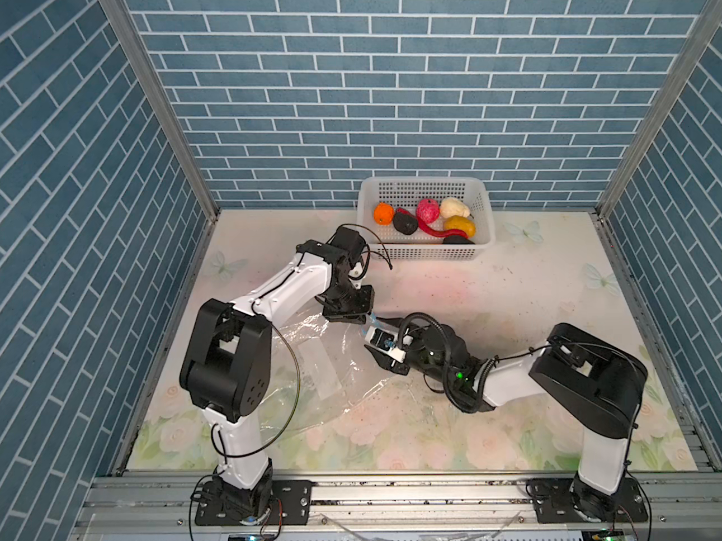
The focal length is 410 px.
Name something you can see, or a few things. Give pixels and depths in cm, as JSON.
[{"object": "white plastic mesh basket", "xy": [383, 241], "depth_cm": 116.3}, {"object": "orange toy fruit", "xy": [383, 213], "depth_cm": 116.1}, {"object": "pink toy fruit", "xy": [428, 209], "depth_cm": 115.6}, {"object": "aluminium front rail", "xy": [106, 503], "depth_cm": 76.6}, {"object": "dark brown toy food", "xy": [405, 223], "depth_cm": 113.6}, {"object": "red toy chili pepper", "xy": [449, 232], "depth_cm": 110.7}]
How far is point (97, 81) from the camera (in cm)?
79.3
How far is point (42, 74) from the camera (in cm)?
67.2
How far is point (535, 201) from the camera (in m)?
1.262
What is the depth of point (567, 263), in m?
1.129
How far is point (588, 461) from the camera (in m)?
0.617
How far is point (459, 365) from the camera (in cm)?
70.9
